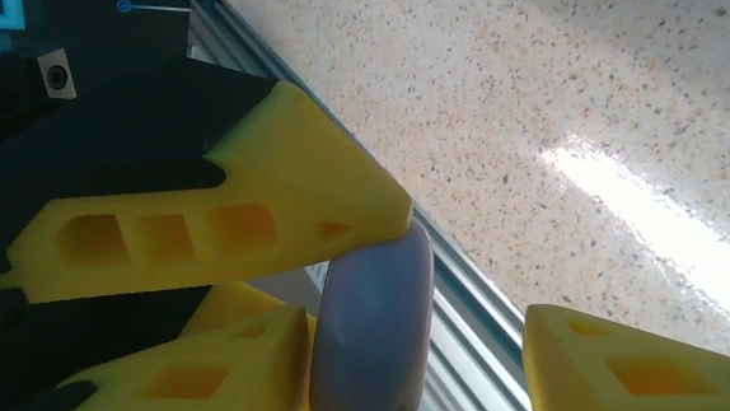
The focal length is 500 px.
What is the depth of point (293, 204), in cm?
8.3
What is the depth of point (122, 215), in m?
0.08
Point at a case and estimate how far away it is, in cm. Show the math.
Location: (374, 342)
Opposite edges: (317, 327), (429, 337)
Apparent size = √((429 − 317)² + (337 − 327)²) = 112 px
Physical size ≈ 1.8 cm
Distance from the camera = focal length × physical size / apparent size = 500 × 1.8 / 112 = 8.0 cm
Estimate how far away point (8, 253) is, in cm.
7.6
